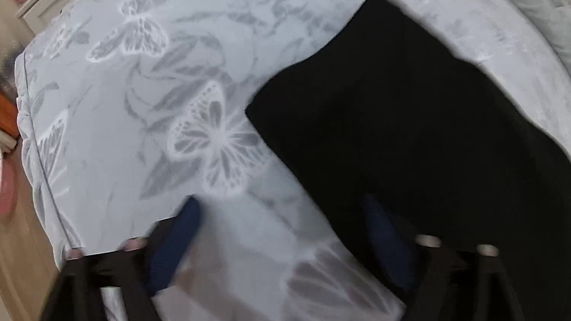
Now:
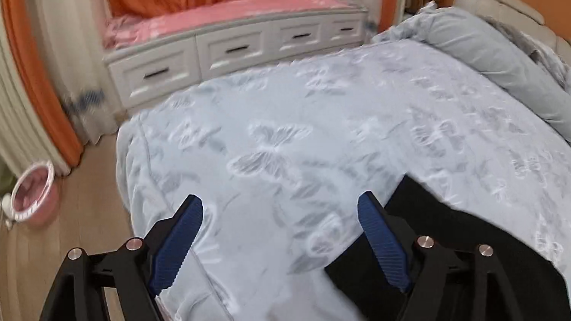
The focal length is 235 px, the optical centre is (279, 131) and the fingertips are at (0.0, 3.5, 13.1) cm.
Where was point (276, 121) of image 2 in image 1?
out of view
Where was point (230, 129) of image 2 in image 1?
[100, 15]
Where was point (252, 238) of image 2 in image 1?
[98, 146]
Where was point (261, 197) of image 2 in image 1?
[115, 81]
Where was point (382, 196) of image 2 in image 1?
[302, 44]
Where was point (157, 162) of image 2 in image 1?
[32, 86]
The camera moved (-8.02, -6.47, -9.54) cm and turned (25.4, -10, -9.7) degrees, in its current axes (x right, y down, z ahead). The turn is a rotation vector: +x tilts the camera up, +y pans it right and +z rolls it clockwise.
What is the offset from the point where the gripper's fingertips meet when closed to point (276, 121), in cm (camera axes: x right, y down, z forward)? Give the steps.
In image 1: out of view, so can't triangulate
Depth by eye: about 39.1 cm
Right of the camera = (x - centre x) * depth / focal length = (276 - 279) * 39.1 / 235 = -0.5 cm
Down from the camera = (y - centre y) * depth / focal length = (121 - 131) * 39.1 / 235 = -1.7 cm
From the fingertips = (right, down, depth) - fingertips = (-0.5, -1.7, 39.1) - (0.0, 3.5, 13.1) = (-0.5, -5.2, 26.0) cm
Between the fingers? no
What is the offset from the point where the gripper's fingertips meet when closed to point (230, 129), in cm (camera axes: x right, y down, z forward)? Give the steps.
In image 1: (100, 15)
Lens distortion: too large to triangulate
Depth by eye: about 37.5 cm
Right of the camera = (x - centre x) * depth / focal length = (230 - 279) * 37.5 / 235 = -7.8 cm
Down from the camera = (y - centre y) * depth / focal length = (129 - 131) * 37.5 / 235 = -0.3 cm
From the fingertips = (right, down, depth) - fingertips = (-7.8, -0.3, 37.5) - (0.0, 3.5, 13.1) = (-7.8, -3.8, 24.4) cm
Between the fingers? no
